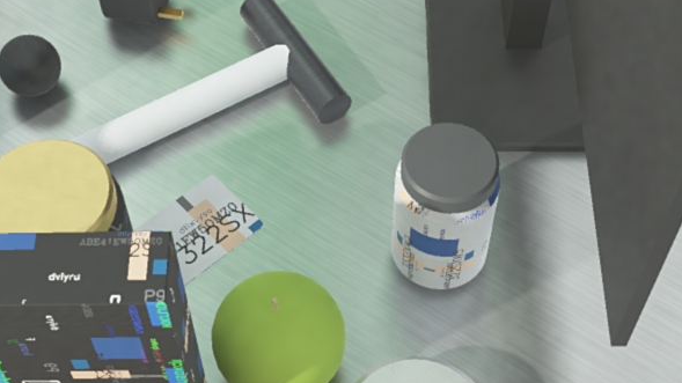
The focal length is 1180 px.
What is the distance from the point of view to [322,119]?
0.80m

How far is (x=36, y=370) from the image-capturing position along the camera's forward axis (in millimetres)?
570

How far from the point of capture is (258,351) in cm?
64.4

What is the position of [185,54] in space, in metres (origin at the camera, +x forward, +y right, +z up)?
(0.843, -0.111, 0.098)

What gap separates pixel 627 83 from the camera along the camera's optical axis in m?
0.58

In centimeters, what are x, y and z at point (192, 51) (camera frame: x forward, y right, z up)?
(84.5, -10.6, 10.0)

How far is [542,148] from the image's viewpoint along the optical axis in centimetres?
79.1

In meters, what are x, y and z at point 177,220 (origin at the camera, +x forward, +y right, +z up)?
(0.766, -0.106, -0.019)

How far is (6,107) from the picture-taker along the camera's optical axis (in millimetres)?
818

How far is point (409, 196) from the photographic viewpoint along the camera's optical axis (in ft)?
2.21

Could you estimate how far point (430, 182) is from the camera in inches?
25.95

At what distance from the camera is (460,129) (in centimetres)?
67.9
